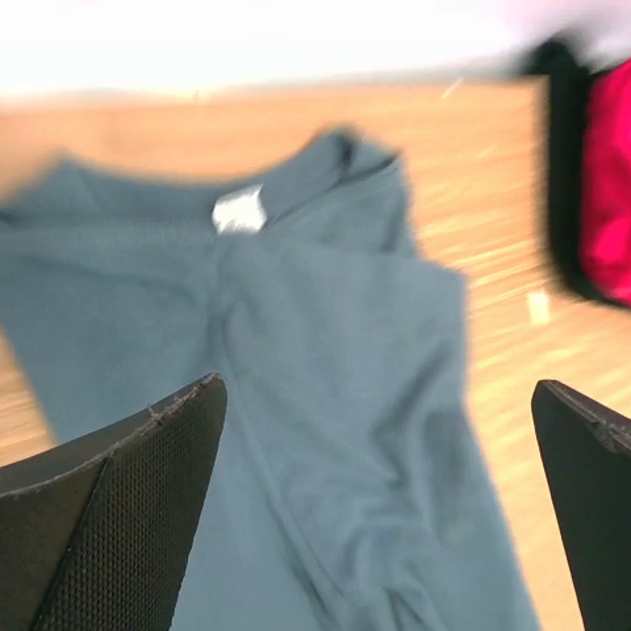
1. Find the white label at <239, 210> in the image. Is the grey cloth at <354, 518> to the right or left of it?
[A] right [B] left
[A] right
2. To be placed on the grey cloth at <354, 518>, does the white label have to go down or up in the frame?
[A] up [B] down
[B] down
3. The white label narrower than 7 centimetres?
[A] Yes [B] No
[A] Yes
